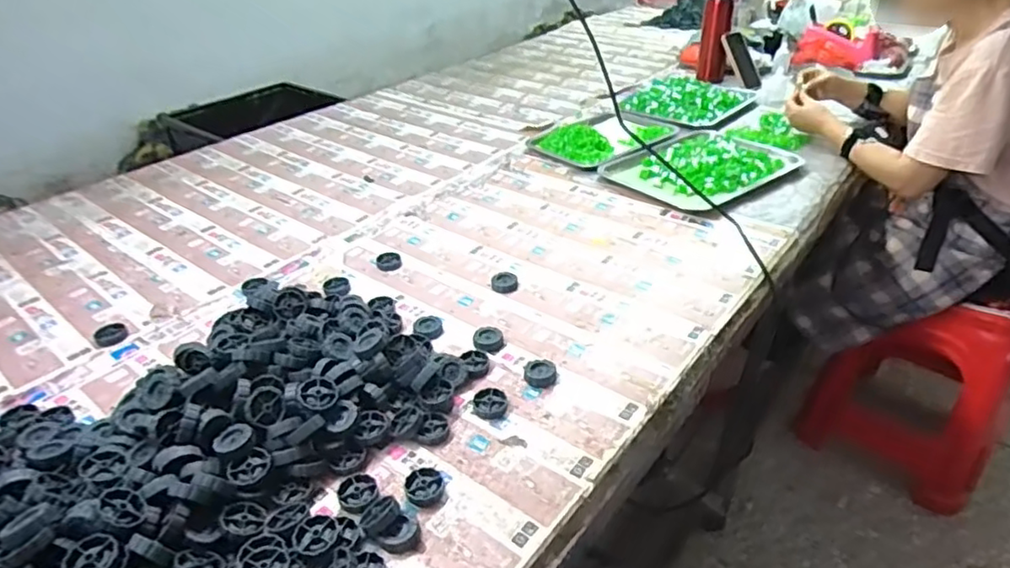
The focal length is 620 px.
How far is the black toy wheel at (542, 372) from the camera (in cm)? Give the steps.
Edges: (523, 374), (558, 374)
Physical size ~ 4.2 cm
Apparent size = 558 - 523 = 35 px
Distance from the camera = focal length * physical size / apparent size = 620 * 4.2 / 35 = 74.4 cm
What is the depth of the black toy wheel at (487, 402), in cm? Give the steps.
Edges: (471, 403), (508, 403)
Physical size ~ 4.2 cm
Apparent size = 508 - 471 = 37 px
Distance from the camera = focal length * physical size / apparent size = 620 * 4.2 / 37 = 70.4 cm
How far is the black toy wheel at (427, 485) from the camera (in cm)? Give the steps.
Edges: (404, 487), (445, 487)
Physical size ~ 4.1 cm
Apparent size = 445 - 404 = 41 px
Distance from the camera = focal length * physical size / apparent size = 620 * 4.1 / 41 = 62.0 cm
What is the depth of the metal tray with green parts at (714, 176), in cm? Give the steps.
Edges: (598, 171), (804, 160)
Physical size ~ 40.6 cm
Apparent size = sqrt((804 - 598)**2 + (171 - 160)**2) = 206 px
Distance from the camera = focal length * physical size / apparent size = 620 * 40.6 / 206 = 122.2 cm
